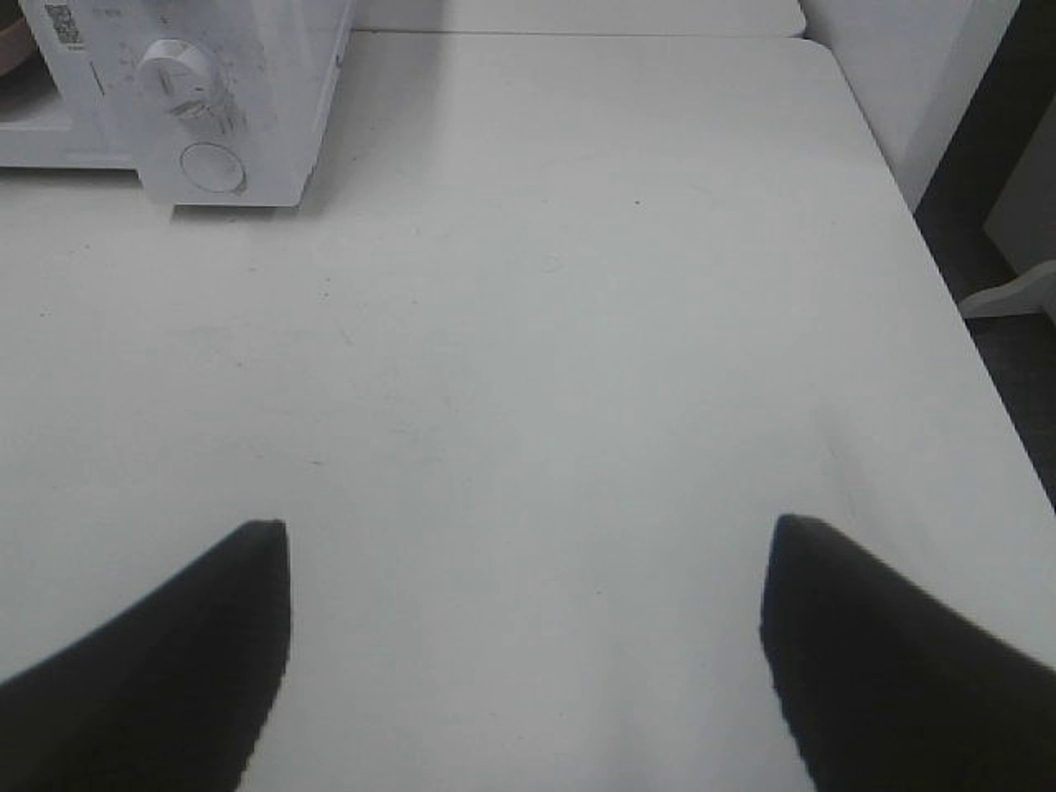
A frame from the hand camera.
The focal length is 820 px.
**Question:** Poking the round button at (210, 165) so it moves toward the image's vertical centre line: right or left side?
**Answer:** left

**Question:** Is more or less of the microwave at (203, 98) found on the photo's right half than on its left half?
**Answer:** less

**Question:** Would the test x > width / 2 evaluate to true for the microwave at (203, 98)?
**Answer:** no

